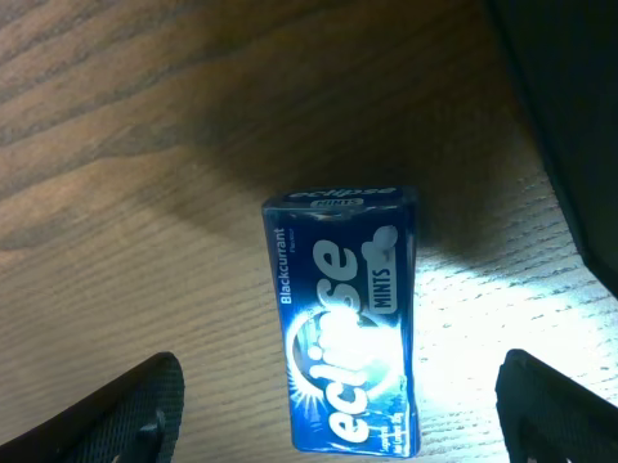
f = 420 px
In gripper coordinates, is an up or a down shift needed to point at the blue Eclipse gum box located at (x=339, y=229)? Up.
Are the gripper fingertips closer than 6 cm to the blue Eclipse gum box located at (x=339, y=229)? Yes.
